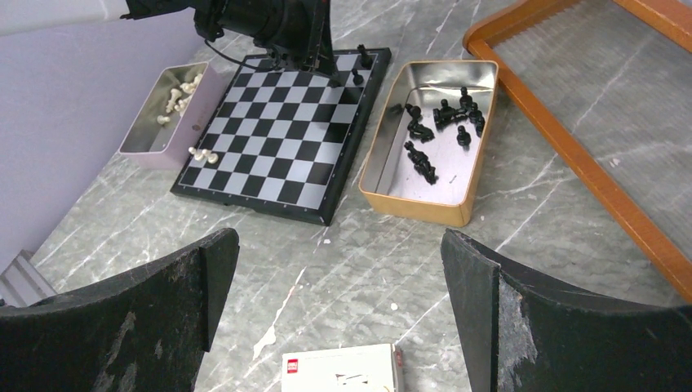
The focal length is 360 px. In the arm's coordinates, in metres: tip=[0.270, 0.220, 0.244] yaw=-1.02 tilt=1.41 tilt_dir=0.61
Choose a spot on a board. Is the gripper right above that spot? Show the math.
Board: at (277, 130)
Where the gripper would land: (428, 331)
Error right in the picture ≈ -0.188 m
Error up in the picture ≈ 0.286 m
Picture right, in the arm's axes = (cos(yaw), sin(yaw)) = (cos(-1.02), sin(-1.02)) = (0.523, -0.852)
Picture up, in the arm's axes = (-sin(yaw), cos(yaw)) = (0.852, 0.523)
Move = error right × picture right + error up × picture up = -0.188 × (0.523, -0.852) + 0.286 × (0.852, 0.523) = (0.145, 0.310) m
Target = tip + move = (0.270, 0.220) + (0.145, 0.310) = (0.415, 0.530) m
Distance to move = √(0.145² + 0.310²) = 0.342 m
Lined up (within 0.02 m)? 0.342 ≥ 0.02, so no
